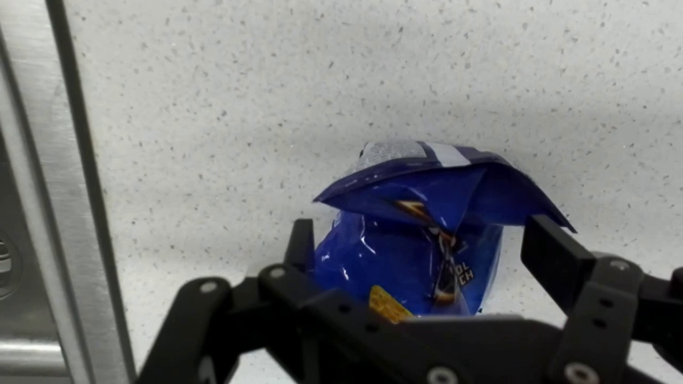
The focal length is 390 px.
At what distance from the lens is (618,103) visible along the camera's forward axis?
22.3cm

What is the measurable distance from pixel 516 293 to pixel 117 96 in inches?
11.15

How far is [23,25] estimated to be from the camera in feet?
0.627

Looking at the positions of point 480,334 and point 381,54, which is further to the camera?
point 381,54

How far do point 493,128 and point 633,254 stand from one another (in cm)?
14.4

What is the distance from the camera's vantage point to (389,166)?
17.2 cm

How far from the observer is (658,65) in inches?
8.49

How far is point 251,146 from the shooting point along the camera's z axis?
8.84 inches

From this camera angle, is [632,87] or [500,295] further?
[500,295]

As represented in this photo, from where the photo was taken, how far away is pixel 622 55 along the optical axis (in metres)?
0.212

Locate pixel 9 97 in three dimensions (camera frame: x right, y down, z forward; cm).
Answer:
(-17.8, -4.8, 20.7)

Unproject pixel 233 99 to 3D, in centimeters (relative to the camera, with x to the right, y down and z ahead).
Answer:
(-6.1, -4.8, 21.3)

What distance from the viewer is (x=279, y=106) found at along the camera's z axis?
21.6 centimetres

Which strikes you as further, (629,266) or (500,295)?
(500,295)

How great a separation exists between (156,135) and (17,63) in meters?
0.072

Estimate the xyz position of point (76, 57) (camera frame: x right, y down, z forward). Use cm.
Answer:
(-13.8, -6.7, 20.1)

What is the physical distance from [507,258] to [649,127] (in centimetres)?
11.4

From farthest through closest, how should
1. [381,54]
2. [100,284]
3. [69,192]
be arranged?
1. [100,284]
2. [69,192]
3. [381,54]

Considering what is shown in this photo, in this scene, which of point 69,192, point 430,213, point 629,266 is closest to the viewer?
point 629,266

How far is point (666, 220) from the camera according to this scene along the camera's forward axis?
25.8 cm

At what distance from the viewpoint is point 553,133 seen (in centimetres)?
22.9

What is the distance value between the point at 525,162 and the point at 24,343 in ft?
1.720

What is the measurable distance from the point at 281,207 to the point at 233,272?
2.31 inches
